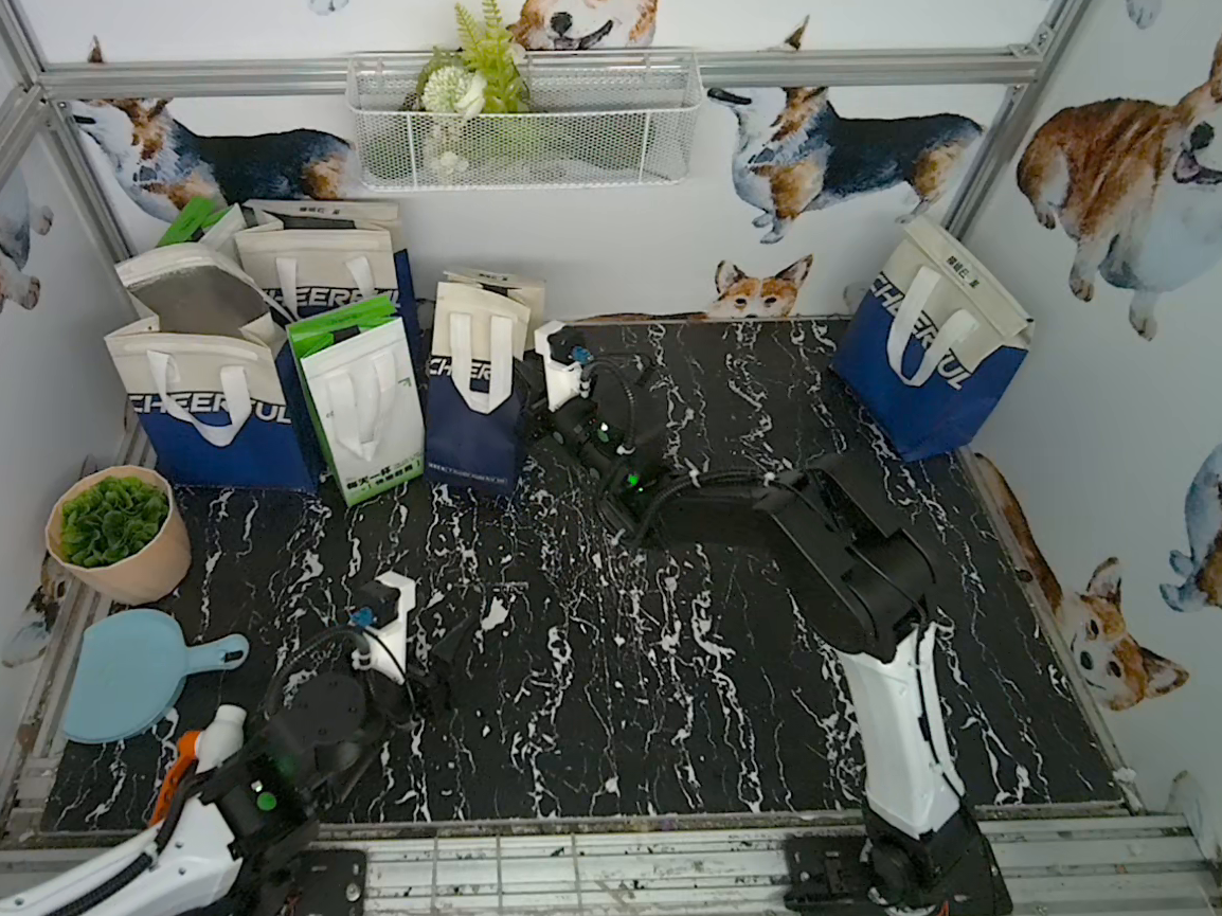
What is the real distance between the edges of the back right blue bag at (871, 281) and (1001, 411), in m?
0.232
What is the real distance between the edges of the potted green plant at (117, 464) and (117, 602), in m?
0.159
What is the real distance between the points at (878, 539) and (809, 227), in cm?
68.5
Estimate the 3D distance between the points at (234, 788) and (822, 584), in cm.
47.8
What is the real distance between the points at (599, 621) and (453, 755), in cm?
22.2
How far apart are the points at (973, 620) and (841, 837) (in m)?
0.315
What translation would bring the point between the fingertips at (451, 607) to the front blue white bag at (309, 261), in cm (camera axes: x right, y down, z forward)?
-19.1, -38.2, 19.5
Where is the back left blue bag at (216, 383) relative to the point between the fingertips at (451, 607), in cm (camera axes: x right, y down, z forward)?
-26.8, -22.6, 8.6
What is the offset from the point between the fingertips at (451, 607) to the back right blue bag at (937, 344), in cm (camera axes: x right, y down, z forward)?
58.7, -27.6, 18.0
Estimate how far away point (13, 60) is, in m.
0.898
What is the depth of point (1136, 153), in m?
0.845
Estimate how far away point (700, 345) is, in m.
1.228
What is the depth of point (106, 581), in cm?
87.7
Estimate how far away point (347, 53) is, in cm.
90.7
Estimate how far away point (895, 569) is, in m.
0.580
